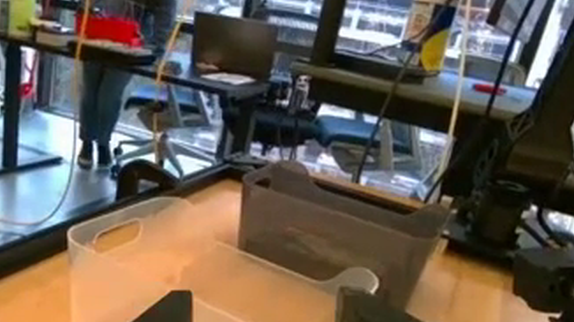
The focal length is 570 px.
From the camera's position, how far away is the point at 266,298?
0.521m

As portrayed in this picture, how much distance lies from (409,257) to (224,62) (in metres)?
1.848

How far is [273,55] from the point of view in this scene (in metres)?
2.282

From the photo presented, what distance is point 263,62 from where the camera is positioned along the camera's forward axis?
2.256 m

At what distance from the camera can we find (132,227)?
1.447 feet

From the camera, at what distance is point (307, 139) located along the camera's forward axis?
99.39 inches

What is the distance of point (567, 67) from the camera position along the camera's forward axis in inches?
25.17

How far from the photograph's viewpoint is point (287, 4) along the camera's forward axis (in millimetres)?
3265

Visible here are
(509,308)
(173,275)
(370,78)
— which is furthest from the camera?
(370,78)

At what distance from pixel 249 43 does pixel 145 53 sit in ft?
1.331

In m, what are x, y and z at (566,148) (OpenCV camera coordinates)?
(0.301, -0.011, 0.679)

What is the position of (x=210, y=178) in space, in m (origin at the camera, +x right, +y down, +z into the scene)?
(-0.105, 0.024, 0.768)

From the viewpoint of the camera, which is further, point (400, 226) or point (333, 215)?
point (400, 226)

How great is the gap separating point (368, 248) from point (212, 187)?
304 millimetres

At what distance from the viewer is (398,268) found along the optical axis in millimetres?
524

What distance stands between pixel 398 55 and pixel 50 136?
2.698 metres

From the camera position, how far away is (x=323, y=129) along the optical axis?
2.518 meters

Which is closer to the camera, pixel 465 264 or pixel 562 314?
pixel 562 314

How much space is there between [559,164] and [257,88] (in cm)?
155.9

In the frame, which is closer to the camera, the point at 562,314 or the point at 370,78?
the point at 562,314

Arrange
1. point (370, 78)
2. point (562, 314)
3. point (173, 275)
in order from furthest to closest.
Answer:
1. point (370, 78)
2. point (173, 275)
3. point (562, 314)

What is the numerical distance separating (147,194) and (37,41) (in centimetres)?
179.3

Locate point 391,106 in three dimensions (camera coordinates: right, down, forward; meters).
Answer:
(0.184, -0.097, 1.092)
